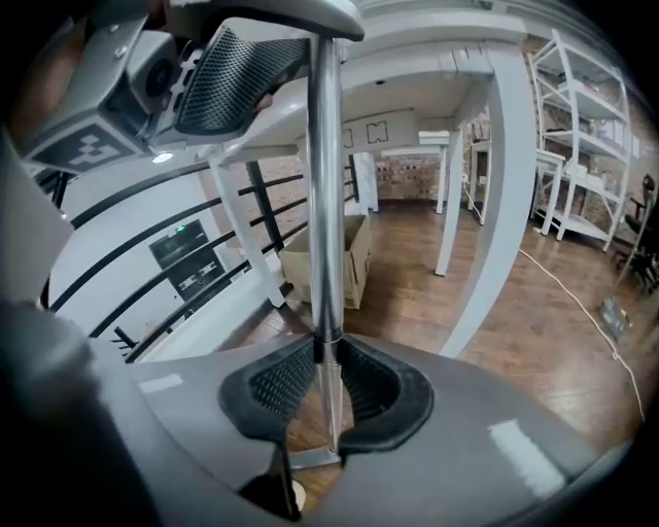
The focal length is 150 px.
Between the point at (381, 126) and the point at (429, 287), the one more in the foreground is the point at (381, 126).
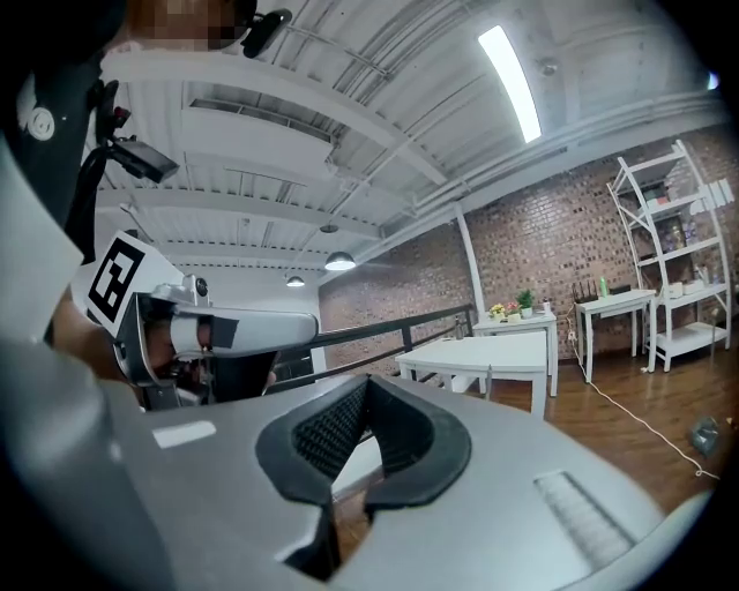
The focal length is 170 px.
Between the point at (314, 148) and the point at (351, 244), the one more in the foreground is the point at (314, 148).
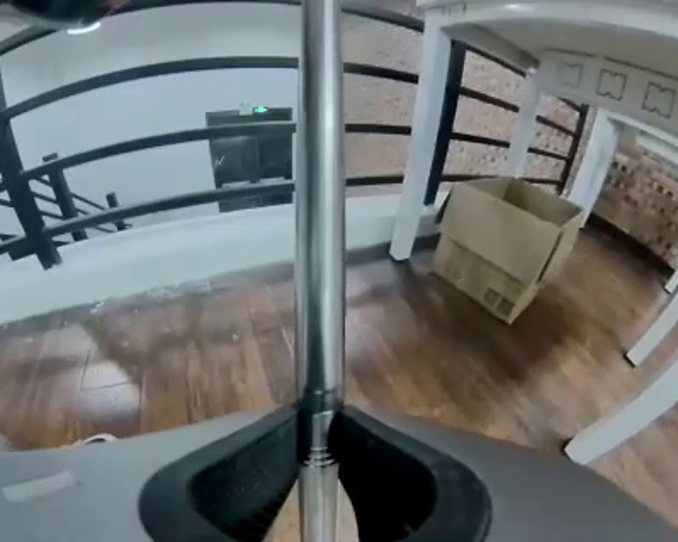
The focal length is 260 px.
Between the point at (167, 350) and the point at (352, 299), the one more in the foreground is the point at (167, 350).
